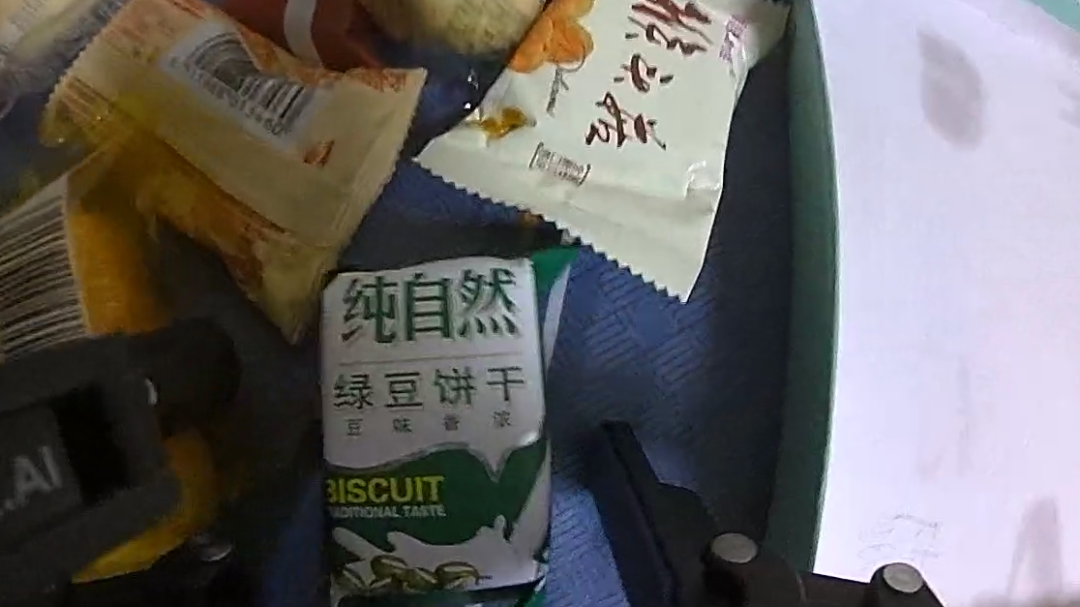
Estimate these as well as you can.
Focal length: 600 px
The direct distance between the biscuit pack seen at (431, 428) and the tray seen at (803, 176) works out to 4 inches.
